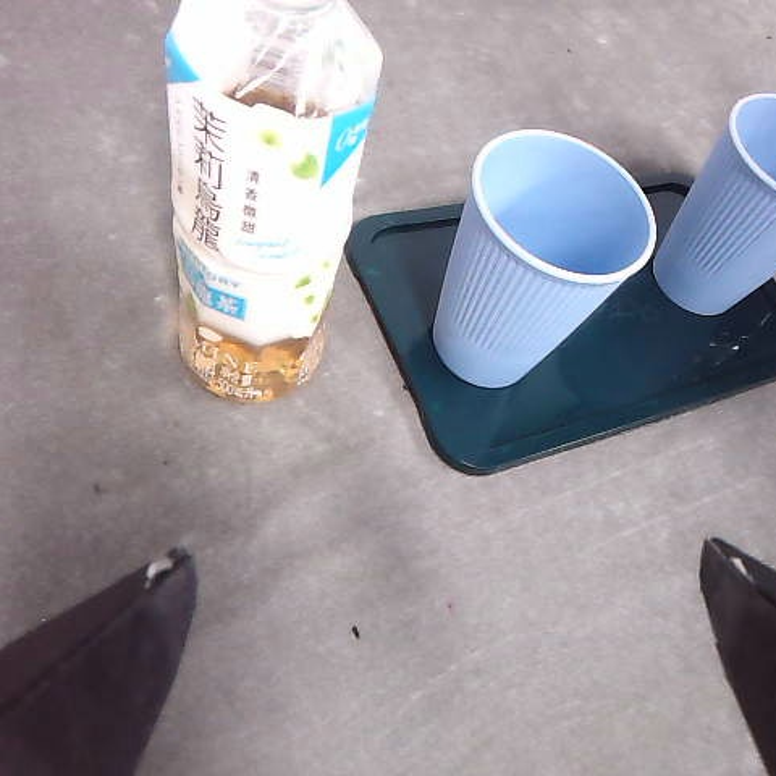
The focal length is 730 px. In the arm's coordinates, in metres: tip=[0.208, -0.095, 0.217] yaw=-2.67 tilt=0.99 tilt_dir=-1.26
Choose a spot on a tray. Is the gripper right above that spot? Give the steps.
Tray: pixel (632, 390)
Where the gripper would land: (333, 759)
Error right in the image: about 0.150 m
Error up in the image: about 0.188 m
Image right, in the arm's axes = (cos(yaw), sin(yaw)) = (cos(-2.67), sin(-2.67)) = (-0.891, -0.454)
Image up, in the arm's axes = (-sin(yaw), cos(yaw)) = (0.454, -0.891)
Move = error right * image right + error up * image up = 0.150 * (-0.891, -0.454) + 0.188 * (0.454, -0.891) = (-0.048, -0.236) m
Goal = tip + move = (0.208, -0.095) + (-0.048, -0.236) = (0.160, -0.331) m
Length of the move = sqrt((-0.048)^2 + (-0.236)^2) = 0.241 m
Lined up (within 0.02 m)? 0.241 >= 0.02, so no
